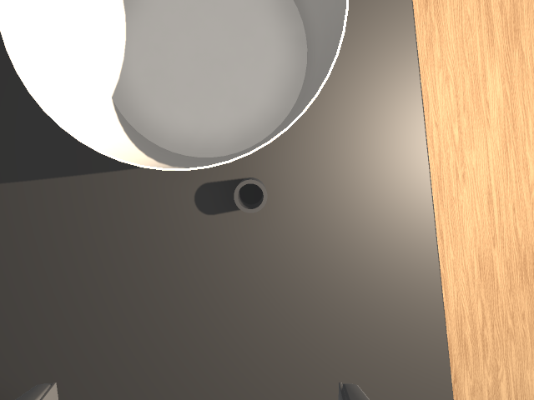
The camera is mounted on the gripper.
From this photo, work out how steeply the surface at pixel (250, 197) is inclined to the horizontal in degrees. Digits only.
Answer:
0
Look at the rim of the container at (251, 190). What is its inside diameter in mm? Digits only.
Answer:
28
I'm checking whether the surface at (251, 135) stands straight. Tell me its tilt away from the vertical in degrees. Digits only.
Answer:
90
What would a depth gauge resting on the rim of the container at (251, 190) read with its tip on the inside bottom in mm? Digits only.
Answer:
44
